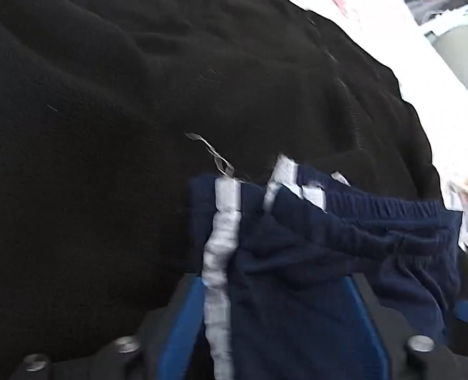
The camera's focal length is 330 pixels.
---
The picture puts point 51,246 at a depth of 12.4 cm.
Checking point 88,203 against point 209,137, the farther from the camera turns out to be point 209,137.
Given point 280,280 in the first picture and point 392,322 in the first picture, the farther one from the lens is point 280,280 in the first picture.
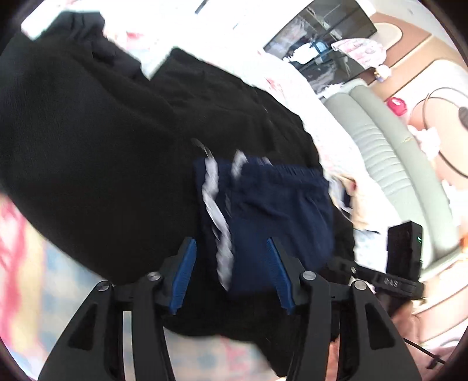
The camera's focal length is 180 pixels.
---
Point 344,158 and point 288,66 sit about 76.8 cm from each other.
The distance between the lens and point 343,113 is 117.5 cm.
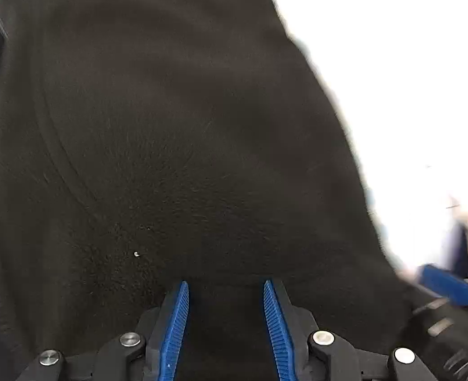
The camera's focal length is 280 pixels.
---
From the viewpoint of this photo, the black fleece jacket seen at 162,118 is 14.5 cm away.
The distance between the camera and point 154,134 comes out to 14.3 cm.
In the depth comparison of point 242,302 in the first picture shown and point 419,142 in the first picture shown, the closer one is point 242,302 in the first picture shown.
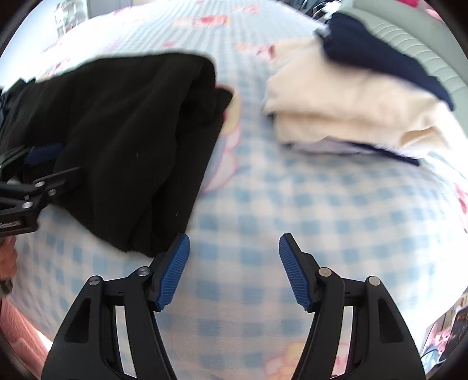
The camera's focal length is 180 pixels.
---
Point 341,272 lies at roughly 13.7 cm from the camera.
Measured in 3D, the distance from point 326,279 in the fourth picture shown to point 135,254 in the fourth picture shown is 14.4 cm.
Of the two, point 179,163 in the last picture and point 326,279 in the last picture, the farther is point 179,163 in the last picture.
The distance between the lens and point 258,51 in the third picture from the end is 79.5 cm.
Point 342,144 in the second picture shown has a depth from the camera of 75.1 cm.
